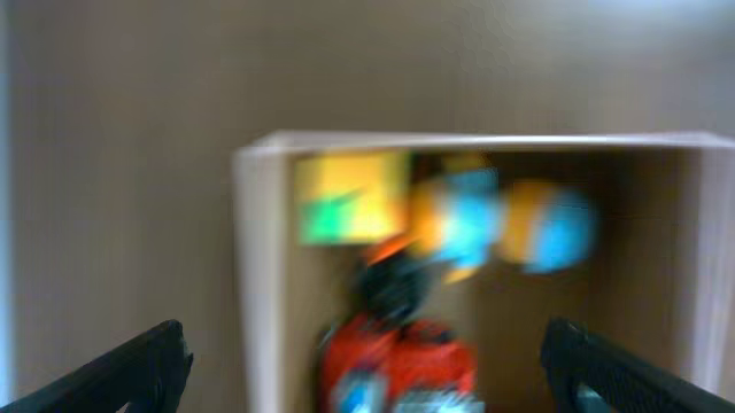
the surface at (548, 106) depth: 23 centimetres
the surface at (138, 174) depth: 29 centimetres
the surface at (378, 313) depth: 24 centimetres
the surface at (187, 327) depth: 30 centimetres
